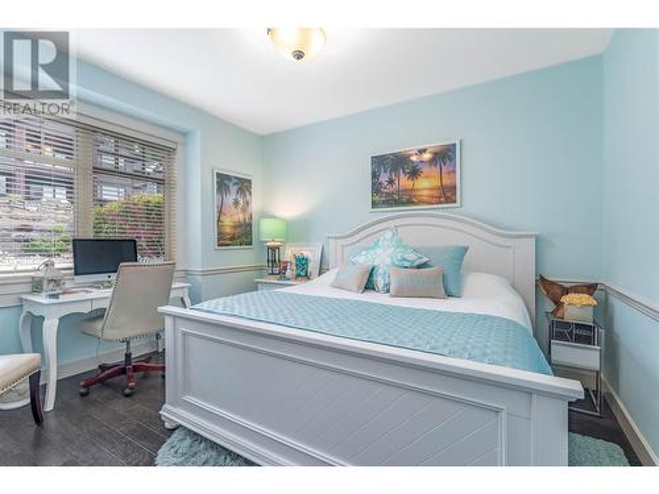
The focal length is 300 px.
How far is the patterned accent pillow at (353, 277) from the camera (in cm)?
243.2
